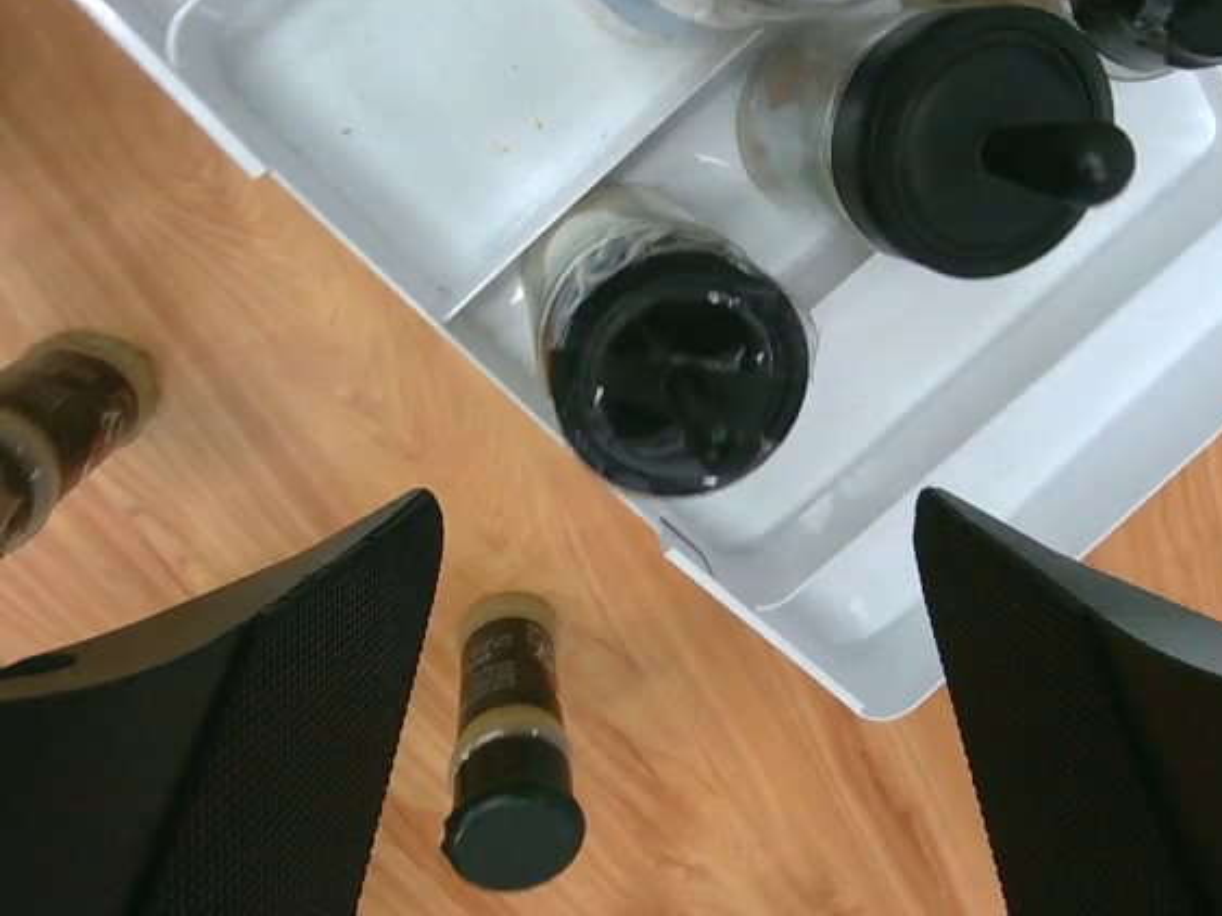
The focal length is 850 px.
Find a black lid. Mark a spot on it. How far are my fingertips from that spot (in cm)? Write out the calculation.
Where the fingertips would meet: pixel (678, 506), depth ≈ 14.9 cm
Black lid: pixel (971, 96), depth ≈ 18.3 cm
Forward = object depth − fingertip depth = 18.3 − 14.9 = 3.4 cm
Right of the fingertips ≈ 6.4 cm
Down from the fingertips ≈ -8.5 cm
Straight-line distance = √(forward² + right² + down²) = √(3.4² + 6.4² + (-8.5)²) = 11.2 cm
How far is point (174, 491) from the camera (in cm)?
29.1
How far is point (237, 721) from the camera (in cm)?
8.0
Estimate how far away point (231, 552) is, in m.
0.303
